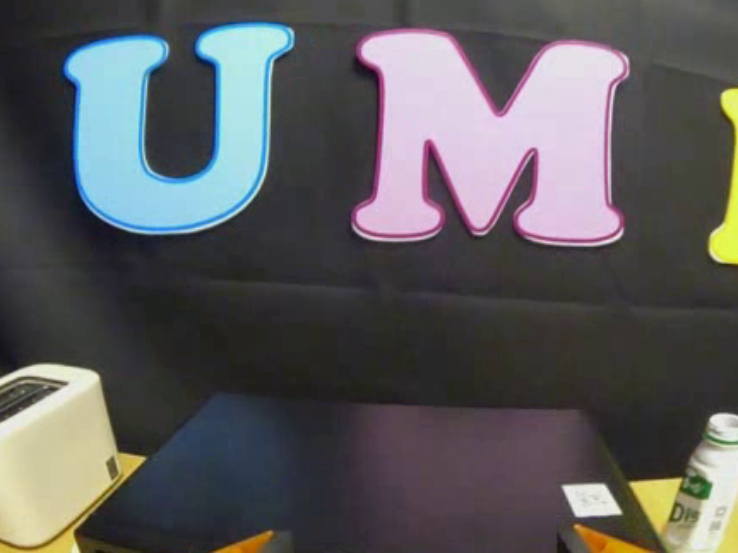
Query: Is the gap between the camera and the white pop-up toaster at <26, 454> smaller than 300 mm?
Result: No
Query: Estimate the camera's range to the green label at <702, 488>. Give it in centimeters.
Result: 38.7 cm
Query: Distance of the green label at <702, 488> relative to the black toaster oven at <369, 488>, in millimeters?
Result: 301 mm
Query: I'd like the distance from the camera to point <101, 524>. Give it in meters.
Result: 0.259 m
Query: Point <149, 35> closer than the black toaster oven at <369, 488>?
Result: No
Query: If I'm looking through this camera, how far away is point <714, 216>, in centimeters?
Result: 71.0 cm
